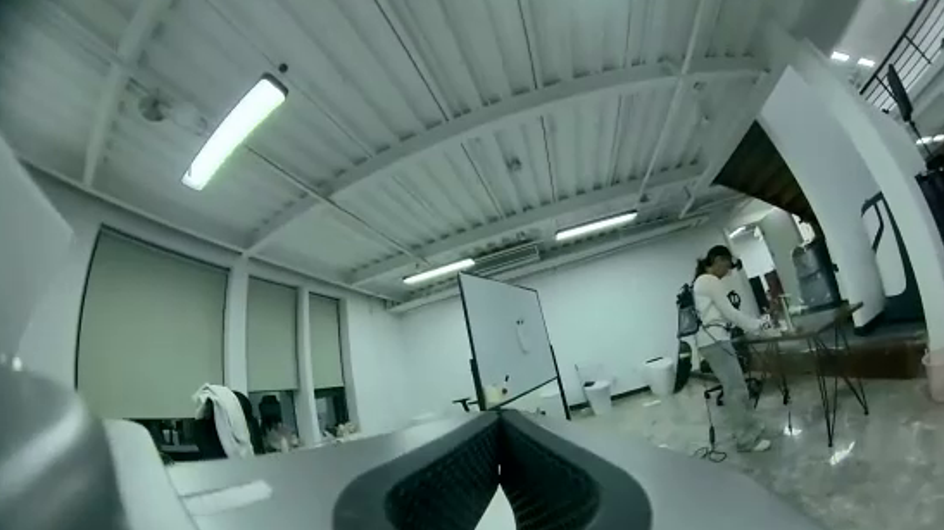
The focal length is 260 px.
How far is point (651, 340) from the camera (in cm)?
414.7
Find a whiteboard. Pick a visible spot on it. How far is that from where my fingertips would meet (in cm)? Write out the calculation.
Where the fingertips would meet: at (487, 409), depth ≈ 10.7 cm
Whiteboard: at (508, 337), depth ≈ 195.4 cm
Ahead = object depth − fingertip depth = 195.4 − 10.7 = 184.7 cm
Right of the fingertips ≈ 4.3 cm
Down from the fingertips ≈ 33.5 cm
Distance = √(ahead² + right² + down²) = √(184.7² + 4.3² + 33.5²) = 187.8 cm
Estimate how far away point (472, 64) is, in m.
1.469
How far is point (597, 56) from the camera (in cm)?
150.8
